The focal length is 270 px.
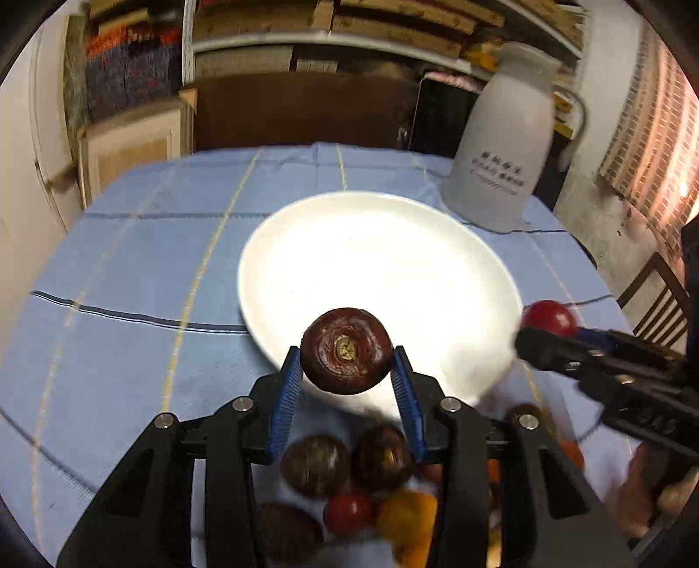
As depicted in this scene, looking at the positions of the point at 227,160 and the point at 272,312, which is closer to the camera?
the point at 272,312

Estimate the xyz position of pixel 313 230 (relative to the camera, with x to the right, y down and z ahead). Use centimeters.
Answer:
(-3.4, -6.0, 27.7)

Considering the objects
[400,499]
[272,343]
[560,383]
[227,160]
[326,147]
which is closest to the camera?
[400,499]

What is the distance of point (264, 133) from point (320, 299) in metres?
0.944

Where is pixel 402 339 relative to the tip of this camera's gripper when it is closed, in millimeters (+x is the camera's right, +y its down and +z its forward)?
(46, 7, 81)

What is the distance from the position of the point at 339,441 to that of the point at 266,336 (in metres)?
0.081

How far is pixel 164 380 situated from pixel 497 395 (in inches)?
10.67

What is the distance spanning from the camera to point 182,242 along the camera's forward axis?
10.51 inches

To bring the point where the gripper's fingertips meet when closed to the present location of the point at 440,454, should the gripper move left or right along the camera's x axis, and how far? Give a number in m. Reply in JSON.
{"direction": "right", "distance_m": 0.028}

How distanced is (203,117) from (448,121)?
0.988m

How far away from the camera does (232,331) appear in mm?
203

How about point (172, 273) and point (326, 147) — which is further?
point (326, 147)

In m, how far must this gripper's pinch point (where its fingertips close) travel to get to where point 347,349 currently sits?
0.022

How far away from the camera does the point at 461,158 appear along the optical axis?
0.344 m

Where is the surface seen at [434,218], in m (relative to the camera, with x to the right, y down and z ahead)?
(0.106, -0.083, 0.302)

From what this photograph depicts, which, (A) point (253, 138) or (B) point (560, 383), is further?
(A) point (253, 138)

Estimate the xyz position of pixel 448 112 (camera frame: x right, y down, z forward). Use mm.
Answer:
(420, -721, 877)

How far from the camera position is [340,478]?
122mm

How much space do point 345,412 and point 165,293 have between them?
0.197 meters

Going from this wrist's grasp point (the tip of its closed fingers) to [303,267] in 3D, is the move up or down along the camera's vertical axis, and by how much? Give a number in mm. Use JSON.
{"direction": "up", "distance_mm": 54}

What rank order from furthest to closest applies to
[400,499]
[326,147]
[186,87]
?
1. [186,87]
2. [326,147]
3. [400,499]

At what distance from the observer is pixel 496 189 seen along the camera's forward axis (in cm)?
32.2

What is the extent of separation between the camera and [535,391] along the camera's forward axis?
0.191 meters

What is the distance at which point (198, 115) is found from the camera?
2.511 ft

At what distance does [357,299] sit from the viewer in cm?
23.6

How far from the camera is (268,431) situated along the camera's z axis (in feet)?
0.226

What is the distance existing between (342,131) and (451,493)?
1118 mm
